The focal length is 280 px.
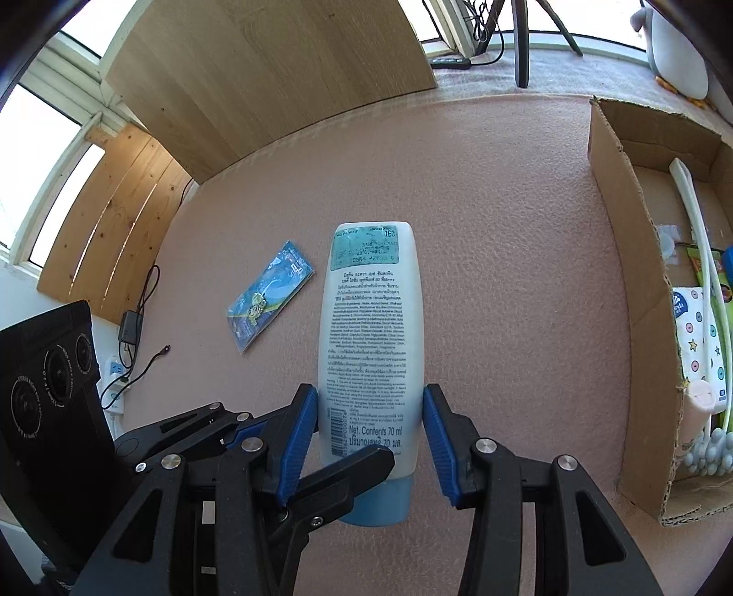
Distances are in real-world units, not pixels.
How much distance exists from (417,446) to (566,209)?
0.624 feet

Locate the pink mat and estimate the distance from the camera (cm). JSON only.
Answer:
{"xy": [504, 193], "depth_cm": 18.6}

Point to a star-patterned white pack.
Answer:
(699, 339)

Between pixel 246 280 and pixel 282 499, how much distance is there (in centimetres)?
27.1

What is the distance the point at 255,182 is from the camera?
0.372m

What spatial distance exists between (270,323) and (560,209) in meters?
0.264

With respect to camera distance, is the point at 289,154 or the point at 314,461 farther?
the point at 289,154

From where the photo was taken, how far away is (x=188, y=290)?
36.2 cm

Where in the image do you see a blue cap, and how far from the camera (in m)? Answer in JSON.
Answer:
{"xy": [384, 502], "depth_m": 0.105}

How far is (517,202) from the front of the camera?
179 millimetres

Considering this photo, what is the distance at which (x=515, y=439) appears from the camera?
0.137 m

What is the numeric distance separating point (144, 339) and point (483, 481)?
0.575 metres

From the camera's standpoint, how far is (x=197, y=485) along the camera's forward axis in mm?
60

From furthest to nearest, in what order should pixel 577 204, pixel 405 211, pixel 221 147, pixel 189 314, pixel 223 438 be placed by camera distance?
pixel 221 147 > pixel 189 314 > pixel 405 211 > pixel 577 204 > pixel 223 438

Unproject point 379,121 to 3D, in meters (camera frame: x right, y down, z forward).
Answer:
(0.014, -0.242, 0.287)

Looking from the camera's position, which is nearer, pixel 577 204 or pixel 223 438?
pixel 223 438

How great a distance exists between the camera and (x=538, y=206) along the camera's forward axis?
0.170m

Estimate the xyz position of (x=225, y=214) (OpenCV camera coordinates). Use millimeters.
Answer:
(-224, -162, 383)

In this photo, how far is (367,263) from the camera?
11.8cm

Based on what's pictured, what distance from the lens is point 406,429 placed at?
0.108 meters

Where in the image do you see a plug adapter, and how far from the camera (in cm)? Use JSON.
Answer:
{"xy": [129, 327], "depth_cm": 41.5}

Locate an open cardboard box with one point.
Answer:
(628, 257)
